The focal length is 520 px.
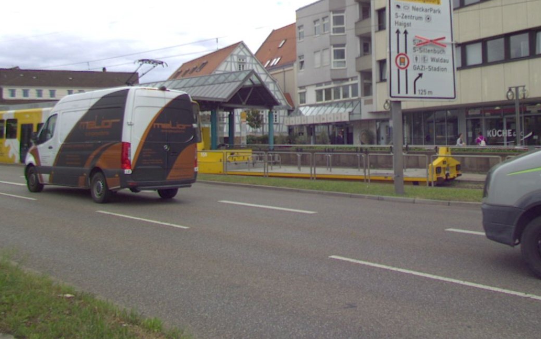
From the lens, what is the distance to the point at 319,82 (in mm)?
47358

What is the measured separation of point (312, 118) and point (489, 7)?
19.9 meters

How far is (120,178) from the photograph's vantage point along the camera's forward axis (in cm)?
1159

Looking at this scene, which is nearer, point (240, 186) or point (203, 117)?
point (203, 117)

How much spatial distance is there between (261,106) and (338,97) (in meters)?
15.2

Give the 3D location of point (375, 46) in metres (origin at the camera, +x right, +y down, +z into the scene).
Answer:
(8.00, -9.09, 38.72)

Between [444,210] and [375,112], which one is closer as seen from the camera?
[444,210]

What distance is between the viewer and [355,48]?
42.6m

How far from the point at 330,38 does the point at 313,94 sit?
20.8ft

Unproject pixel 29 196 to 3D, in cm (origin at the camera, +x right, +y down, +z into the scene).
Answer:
(-621, 65, 1430)

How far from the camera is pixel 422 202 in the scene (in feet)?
41.2

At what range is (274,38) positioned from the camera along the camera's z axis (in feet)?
250

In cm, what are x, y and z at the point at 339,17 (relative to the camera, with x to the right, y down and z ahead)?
(595, -1273, 4378)

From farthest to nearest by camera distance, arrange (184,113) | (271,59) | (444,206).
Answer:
(271,59)
(444,206)
(184,113)

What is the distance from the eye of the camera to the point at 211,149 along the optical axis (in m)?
12.0

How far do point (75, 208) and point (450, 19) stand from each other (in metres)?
10.5

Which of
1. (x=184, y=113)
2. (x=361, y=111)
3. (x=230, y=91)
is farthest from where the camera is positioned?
(x=361, y=111)

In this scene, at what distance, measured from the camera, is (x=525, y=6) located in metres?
27.6

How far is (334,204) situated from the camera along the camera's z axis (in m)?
13.0

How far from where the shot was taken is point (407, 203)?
12.9 metres

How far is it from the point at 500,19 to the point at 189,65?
47.8 metres

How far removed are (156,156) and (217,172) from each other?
1656 millimetres

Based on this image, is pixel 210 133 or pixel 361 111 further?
pixel 361 111
